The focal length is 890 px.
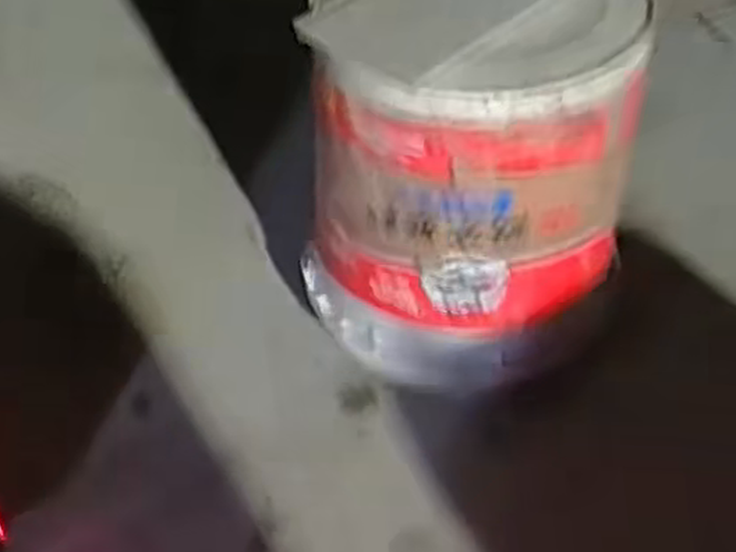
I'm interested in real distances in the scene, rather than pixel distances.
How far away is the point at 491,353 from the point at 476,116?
250mm

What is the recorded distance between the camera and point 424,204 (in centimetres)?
75.6

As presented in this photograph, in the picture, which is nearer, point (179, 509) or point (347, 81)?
point (347, 81)

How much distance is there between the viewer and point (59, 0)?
4.048ft

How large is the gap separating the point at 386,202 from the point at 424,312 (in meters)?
0.118

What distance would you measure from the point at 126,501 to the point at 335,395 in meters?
0.240

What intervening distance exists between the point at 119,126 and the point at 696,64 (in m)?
0.959

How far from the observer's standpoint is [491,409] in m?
0.839

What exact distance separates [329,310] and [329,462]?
0.541 ft

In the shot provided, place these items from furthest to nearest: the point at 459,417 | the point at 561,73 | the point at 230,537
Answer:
the point at 459,417 → the point at 230,537 → the point at 561,73

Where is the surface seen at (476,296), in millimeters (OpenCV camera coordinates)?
(93, 18, 807)

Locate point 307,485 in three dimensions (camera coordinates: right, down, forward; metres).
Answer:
(-0.057, 0.192, 0.816)

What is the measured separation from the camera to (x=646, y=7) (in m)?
0.758

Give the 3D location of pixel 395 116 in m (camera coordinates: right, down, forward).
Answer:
(0.019, -0.124, 0.702)

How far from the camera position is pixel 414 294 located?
823mm

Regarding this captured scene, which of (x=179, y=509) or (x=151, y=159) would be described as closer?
(x=179, y=509)

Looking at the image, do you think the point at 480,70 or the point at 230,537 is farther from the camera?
the point at 230,537

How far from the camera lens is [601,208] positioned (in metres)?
0.819

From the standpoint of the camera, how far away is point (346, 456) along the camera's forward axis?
2.710 ft

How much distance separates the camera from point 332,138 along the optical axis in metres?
0.774

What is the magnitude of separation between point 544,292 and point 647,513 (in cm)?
20.8

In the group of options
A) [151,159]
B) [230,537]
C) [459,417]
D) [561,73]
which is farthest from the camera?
[151,159]

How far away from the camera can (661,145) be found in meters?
1.622
